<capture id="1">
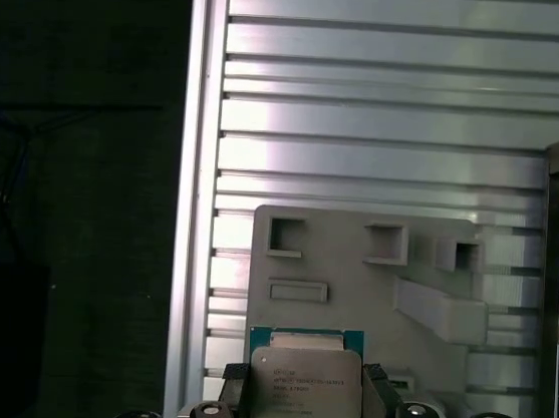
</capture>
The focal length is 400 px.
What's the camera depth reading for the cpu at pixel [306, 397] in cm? 14.8
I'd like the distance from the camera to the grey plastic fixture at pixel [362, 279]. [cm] 38.6
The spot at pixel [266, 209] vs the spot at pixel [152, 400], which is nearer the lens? spot at pixel [266, 209]
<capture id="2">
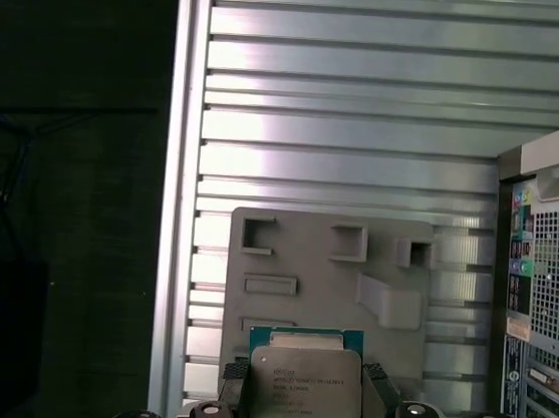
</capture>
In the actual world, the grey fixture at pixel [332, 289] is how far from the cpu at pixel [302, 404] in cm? 28.1
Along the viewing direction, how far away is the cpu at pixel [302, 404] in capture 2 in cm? 14.8
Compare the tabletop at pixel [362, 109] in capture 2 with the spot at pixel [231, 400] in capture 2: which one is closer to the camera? spot at pixel [231, 400] in capture 2
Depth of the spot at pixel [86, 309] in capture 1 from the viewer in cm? 120.6
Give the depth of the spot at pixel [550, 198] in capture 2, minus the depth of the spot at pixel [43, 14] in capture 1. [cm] -92.6
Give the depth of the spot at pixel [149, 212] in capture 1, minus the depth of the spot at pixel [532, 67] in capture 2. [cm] 78.7
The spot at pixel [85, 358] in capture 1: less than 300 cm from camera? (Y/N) Y.
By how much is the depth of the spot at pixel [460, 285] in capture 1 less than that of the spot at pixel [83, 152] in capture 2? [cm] 90.1
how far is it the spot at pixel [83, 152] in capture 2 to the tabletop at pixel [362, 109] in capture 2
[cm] 111.4
